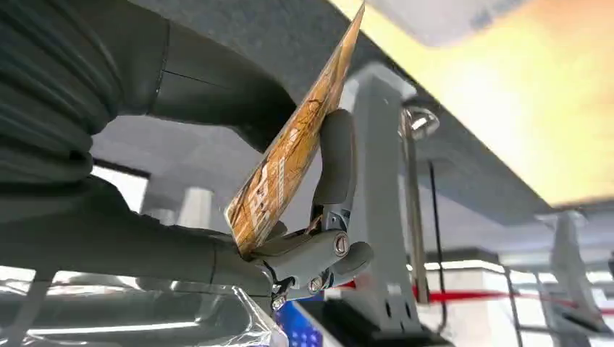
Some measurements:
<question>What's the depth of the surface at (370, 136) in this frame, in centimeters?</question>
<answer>123.7 cm</answer>
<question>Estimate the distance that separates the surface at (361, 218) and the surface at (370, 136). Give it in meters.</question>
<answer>0.336 m</answer>
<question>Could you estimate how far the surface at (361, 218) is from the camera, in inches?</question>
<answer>43.6 in</answer>
